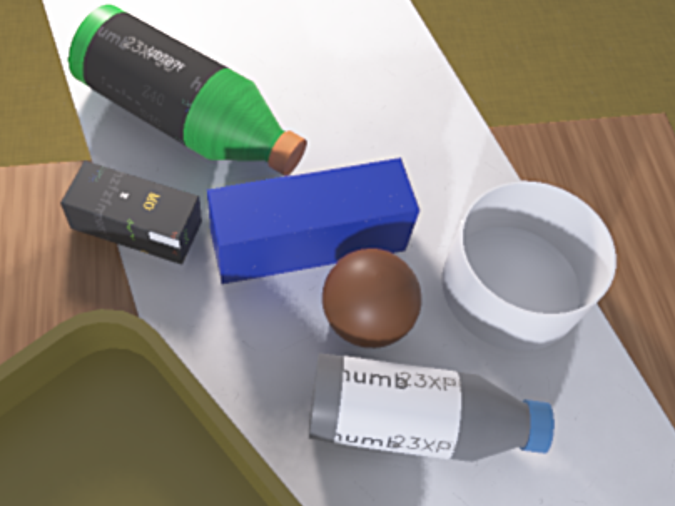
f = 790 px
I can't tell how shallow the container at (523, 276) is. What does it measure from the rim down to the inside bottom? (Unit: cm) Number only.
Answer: 6
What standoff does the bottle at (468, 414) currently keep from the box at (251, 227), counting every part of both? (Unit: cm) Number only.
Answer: 7
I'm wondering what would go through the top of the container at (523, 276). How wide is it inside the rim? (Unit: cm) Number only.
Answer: 9
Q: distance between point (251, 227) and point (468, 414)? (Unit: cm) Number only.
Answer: 17
